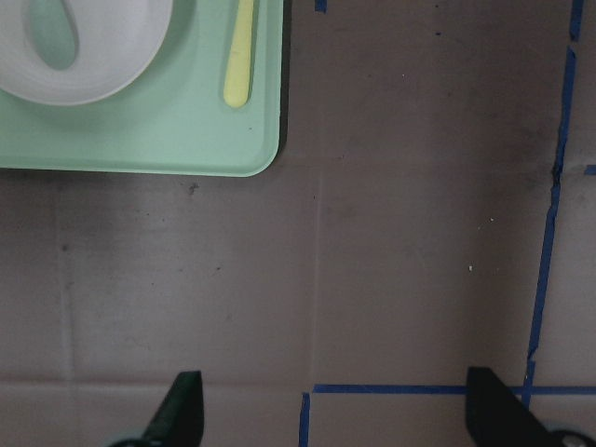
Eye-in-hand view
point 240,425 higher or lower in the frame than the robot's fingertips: lower
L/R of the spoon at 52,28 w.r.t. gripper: left
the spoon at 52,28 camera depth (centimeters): 37.3
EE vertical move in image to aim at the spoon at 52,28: up
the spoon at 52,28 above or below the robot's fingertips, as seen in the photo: above
